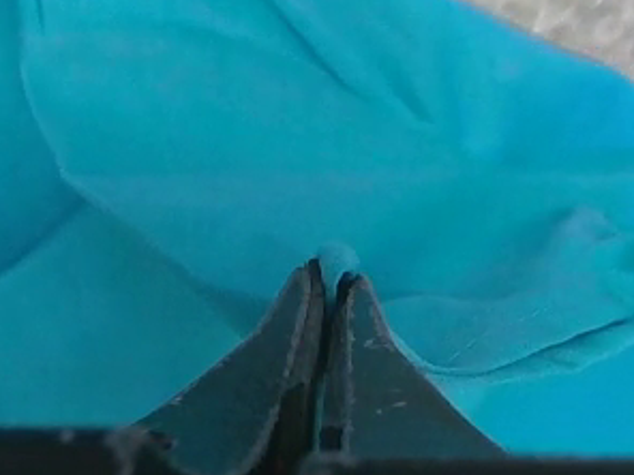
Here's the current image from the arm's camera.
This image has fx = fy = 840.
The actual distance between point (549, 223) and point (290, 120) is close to 11 centimetres.
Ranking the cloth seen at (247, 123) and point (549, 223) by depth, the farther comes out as point (549, 223).
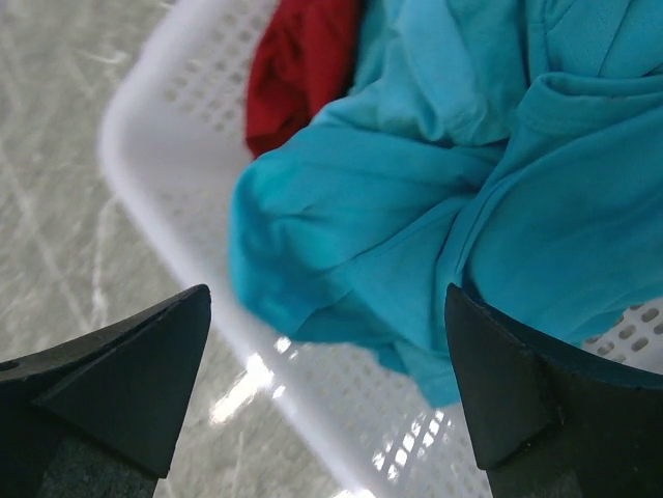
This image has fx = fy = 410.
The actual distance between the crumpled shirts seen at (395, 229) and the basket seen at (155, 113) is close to 15 centimetres.
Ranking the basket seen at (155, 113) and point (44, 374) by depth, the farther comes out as the basket seen at (155, 113).
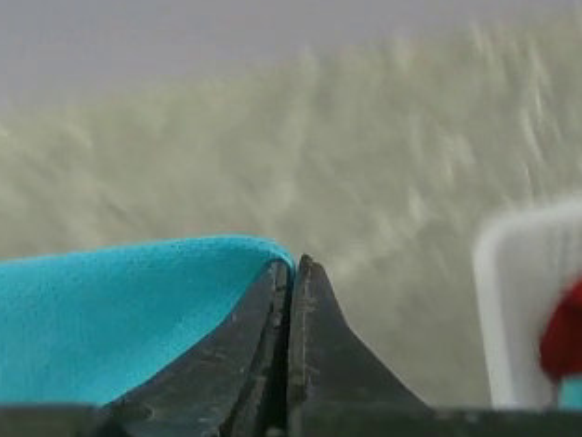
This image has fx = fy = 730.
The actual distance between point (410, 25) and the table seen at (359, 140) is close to 13 centimetres.
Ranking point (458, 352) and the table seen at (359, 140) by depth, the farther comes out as the table seen at (359, 140).
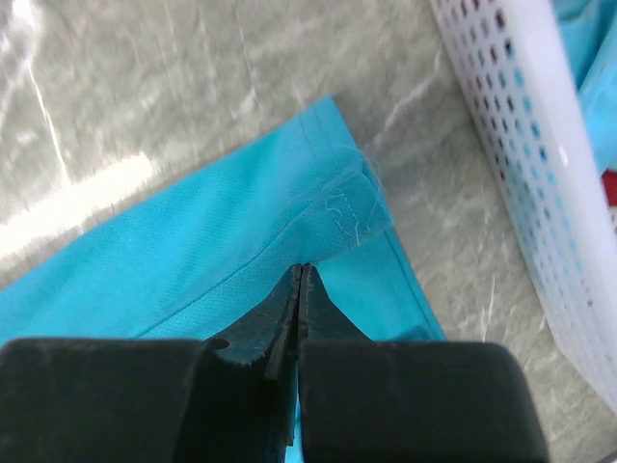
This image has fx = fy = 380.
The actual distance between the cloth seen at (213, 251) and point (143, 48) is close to 10 centimetres.
